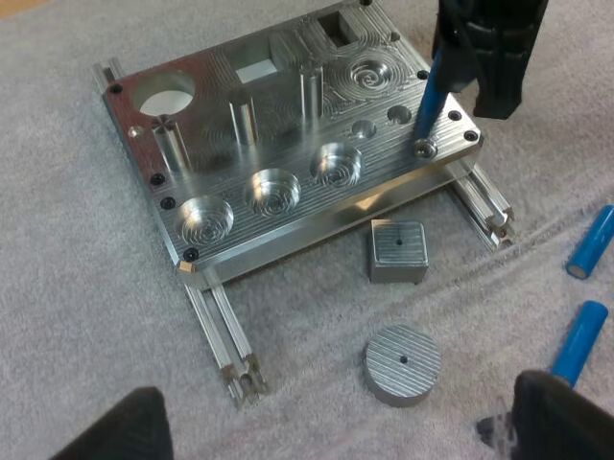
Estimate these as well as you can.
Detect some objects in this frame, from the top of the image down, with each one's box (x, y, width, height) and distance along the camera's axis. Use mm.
metal task board: [94, 0, 389, 401]; 430 mm
metal rod: [300, 61, 23, 61]; 410 mm
metal rod: [228, 89, 30, 56]; 396 mm
metal rod: [152, 115, 39, 57]; 389 mm
metal cube block: [369, 219, 59, 65]; 423 mm

